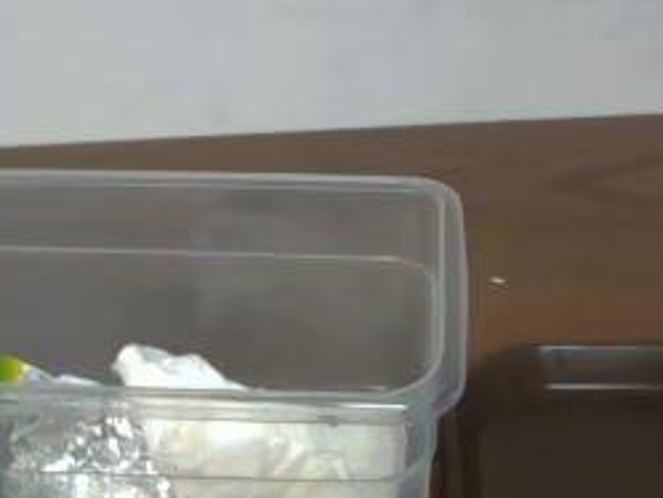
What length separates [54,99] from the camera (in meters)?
0.61

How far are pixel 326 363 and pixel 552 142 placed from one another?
0.30 metres

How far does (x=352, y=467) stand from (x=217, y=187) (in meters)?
0.14

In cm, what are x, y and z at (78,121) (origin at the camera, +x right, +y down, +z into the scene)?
(-17.7, -9.0, 61.6)

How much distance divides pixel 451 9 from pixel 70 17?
0.831 ft

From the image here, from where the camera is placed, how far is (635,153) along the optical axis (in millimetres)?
570

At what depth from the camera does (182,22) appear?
584 millimetres

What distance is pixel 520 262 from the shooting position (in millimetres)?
459

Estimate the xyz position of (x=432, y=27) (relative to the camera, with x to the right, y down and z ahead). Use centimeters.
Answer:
(6.9, -15.0, 58.9)

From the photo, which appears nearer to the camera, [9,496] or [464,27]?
[9,496]

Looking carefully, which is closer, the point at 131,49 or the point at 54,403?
the point at 54,403

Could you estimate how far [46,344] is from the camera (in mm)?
379

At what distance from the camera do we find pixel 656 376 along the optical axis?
1.194ft

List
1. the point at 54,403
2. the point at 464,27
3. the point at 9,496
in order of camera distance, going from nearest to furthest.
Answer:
the point at 54,403 < the point at 9,496 < the point at 464,27

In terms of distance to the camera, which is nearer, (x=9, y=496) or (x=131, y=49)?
(x=9, y=496)

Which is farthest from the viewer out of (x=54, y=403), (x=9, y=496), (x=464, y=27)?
(x=464, y=27)

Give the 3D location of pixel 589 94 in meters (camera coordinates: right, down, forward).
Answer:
(0.185, -0.111, 0.615)

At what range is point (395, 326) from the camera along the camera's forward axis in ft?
1.14

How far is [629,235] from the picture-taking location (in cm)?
47.9

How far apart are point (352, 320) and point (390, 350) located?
19mm

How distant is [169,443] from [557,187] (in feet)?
1.17

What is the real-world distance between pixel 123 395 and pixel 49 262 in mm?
151

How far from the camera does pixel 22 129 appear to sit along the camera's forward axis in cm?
61.9
